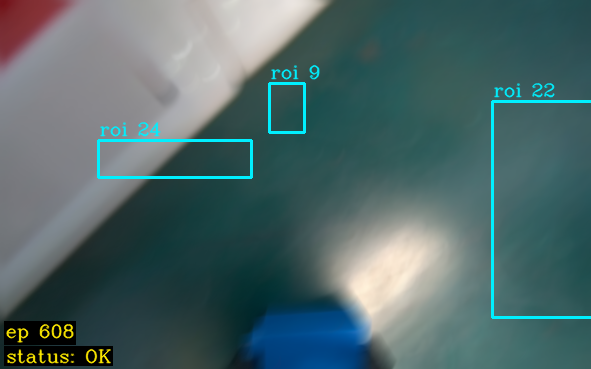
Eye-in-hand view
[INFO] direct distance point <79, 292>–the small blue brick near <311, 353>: 0.089m
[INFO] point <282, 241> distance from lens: 0.094m
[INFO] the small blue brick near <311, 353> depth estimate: 0.077m
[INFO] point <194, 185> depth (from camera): 0.092m
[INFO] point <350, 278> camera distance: 0.096m
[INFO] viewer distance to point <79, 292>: 0.090m
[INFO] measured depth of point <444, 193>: 0.098m
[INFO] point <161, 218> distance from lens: 0.091m
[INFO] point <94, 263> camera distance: 0.090m
